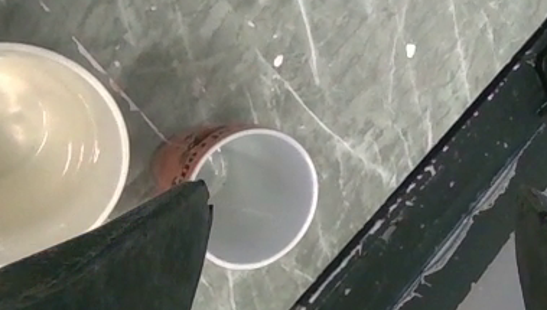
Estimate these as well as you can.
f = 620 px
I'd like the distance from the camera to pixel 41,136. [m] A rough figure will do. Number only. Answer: 0.33
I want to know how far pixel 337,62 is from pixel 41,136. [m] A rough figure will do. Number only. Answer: 0.18
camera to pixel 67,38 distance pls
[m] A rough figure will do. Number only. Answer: 0.34
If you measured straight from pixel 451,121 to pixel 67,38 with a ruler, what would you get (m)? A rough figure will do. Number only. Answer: 0.28
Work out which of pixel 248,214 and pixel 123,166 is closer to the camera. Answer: pixel 123,166
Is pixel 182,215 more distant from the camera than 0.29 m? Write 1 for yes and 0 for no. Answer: 0
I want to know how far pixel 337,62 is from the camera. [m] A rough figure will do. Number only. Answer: 0.42
